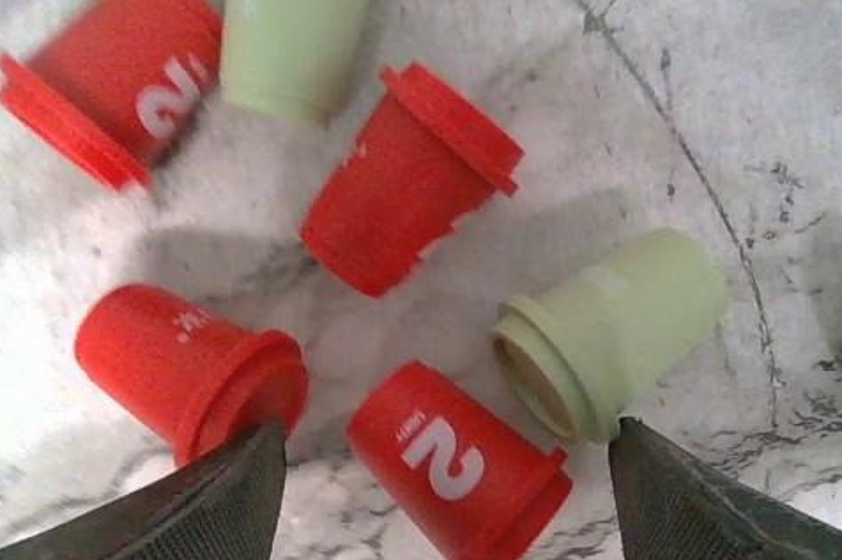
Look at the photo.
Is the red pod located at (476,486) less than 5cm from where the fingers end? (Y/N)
Y

